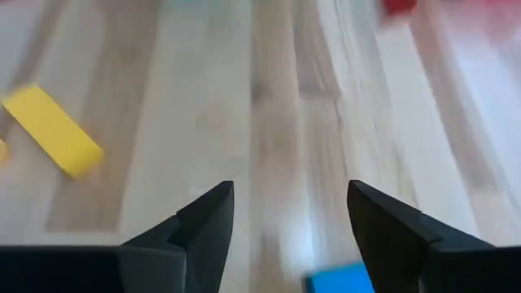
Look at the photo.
Laterally, the yellow bar at x=75, y=151 lies away from the gripper tips by 5 in to the left.
Looking down the gripper's axis, the fingertips are behind the blue block at x=343, y=280 by 1 in.
Aiming the end effector at the blue block at x=343, y=280 requires, in the camera image, a move down.
The remaining forward travel before the fingers are even with the yellow bar at x=75, y=151 is 3 in.
